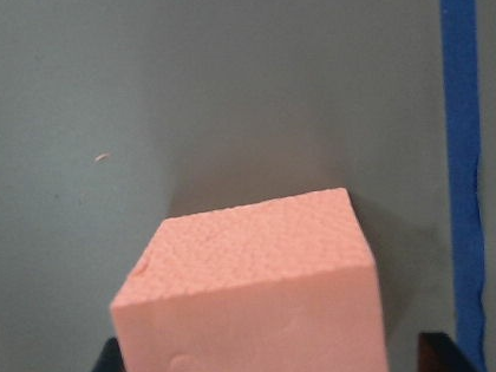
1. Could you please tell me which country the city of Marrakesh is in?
Morocco
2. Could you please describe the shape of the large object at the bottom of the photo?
It is a rectangular block with flat faces.
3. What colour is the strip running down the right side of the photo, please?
Blue
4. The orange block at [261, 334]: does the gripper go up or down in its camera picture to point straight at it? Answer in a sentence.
For the jaws to point directly at the orange block at [261, 334], the camera frame direction is up.
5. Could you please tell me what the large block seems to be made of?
It seems to be made of foam or a similar matte material.
